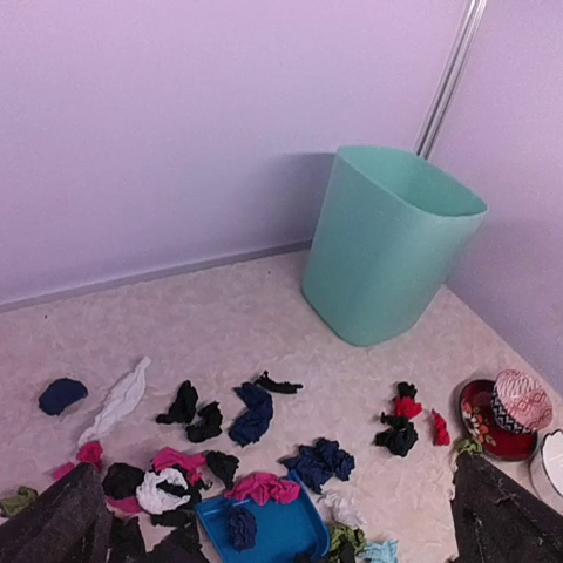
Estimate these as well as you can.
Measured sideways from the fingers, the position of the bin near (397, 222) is 15.3 centimetres to the right.
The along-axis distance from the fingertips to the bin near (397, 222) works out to 41.5 centimetres.
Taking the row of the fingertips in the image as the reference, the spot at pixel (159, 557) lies below it.
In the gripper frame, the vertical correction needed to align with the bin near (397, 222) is 6.4 centimetres down.
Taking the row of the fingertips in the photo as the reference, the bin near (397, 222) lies above it.
